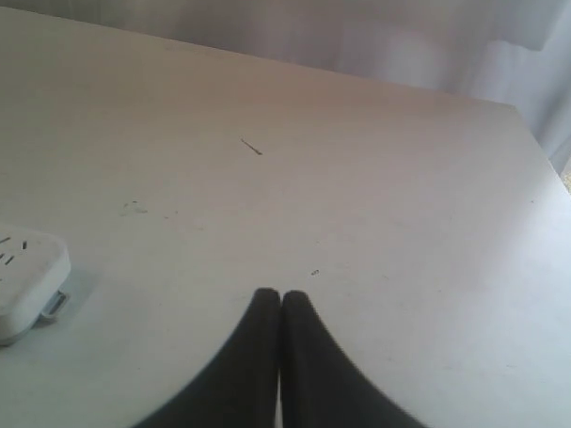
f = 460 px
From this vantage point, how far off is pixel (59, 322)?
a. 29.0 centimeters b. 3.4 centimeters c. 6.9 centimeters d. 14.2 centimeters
a
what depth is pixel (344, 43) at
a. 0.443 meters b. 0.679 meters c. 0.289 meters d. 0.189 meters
b
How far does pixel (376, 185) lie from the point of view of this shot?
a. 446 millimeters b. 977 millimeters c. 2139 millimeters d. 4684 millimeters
a
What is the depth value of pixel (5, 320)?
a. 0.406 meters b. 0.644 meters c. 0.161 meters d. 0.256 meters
d
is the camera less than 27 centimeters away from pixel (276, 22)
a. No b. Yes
a
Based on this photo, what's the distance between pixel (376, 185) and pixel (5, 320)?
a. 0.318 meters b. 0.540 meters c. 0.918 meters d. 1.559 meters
a
